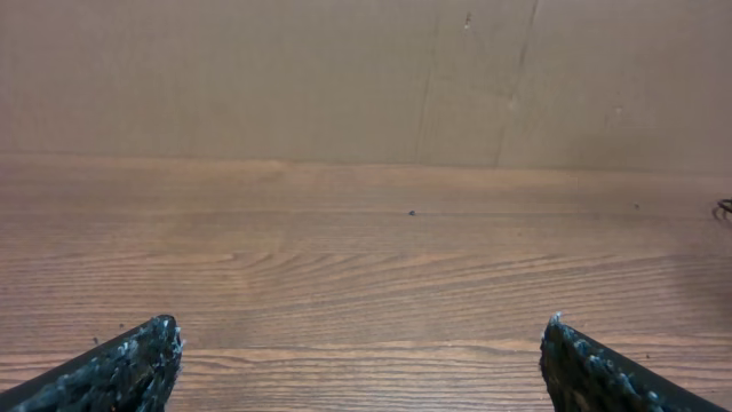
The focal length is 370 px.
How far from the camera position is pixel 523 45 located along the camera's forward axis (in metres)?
0.569

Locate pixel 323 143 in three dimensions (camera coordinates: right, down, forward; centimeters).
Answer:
(-7.3, -10.4, 61.3)

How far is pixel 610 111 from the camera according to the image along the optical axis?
2.076ft

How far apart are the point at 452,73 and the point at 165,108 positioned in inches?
17.54

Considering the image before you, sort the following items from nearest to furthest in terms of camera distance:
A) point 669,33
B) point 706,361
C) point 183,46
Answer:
1. point 706,361
2. point 183,46
3. point 669,33

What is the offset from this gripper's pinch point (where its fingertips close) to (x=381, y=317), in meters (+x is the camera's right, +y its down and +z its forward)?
(0.014, 0.065, 0.234)

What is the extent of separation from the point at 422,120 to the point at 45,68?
55.9cm

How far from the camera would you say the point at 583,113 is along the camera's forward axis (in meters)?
0.631

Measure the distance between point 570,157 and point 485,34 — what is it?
27.7 centimetres

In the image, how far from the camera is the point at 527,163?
666 millimetres

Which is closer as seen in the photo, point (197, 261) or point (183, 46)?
point (197, 261)

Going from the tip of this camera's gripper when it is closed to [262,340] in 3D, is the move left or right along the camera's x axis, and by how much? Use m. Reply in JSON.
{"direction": "left", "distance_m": 0.083}

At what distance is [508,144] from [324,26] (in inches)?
14.19

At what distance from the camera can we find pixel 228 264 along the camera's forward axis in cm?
37.5

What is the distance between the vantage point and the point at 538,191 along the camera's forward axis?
58.3cm

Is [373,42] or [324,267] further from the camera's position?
[373,42]

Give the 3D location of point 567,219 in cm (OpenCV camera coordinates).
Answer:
(27.8, 1.7, 51.2)

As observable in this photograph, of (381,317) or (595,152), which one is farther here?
(595,152)

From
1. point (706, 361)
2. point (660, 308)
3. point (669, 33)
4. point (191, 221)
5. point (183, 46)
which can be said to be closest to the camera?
point (706, 361)

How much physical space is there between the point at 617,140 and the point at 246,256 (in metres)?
0.658

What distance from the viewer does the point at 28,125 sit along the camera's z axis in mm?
559

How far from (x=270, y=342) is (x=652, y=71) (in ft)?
2.335

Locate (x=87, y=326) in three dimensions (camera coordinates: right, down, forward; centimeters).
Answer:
(-22.6, 9.7, 29.7)

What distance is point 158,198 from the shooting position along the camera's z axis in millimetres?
482

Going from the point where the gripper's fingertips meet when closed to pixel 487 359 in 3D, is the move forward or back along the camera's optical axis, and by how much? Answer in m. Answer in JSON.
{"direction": "forward", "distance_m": 0.203}

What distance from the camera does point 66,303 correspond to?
31.5 centimetres

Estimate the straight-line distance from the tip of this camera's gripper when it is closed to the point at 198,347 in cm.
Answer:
24.5
